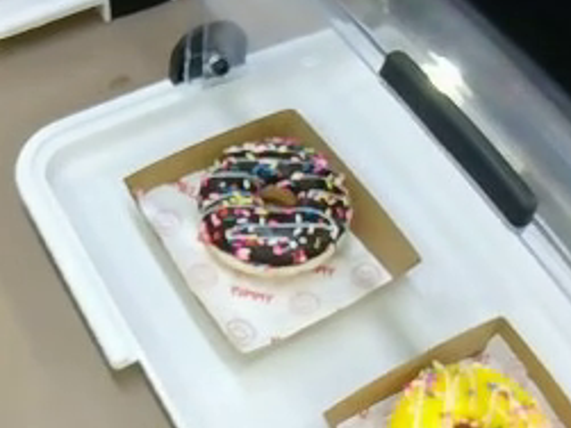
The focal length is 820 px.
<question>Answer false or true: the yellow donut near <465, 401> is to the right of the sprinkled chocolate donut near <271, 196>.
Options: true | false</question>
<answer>true</answer>
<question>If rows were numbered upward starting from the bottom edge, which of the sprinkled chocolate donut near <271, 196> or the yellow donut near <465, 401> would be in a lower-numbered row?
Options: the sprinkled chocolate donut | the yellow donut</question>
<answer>the yellow donut</answer>
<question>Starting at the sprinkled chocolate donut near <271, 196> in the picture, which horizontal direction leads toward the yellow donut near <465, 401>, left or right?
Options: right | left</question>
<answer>right</answer>
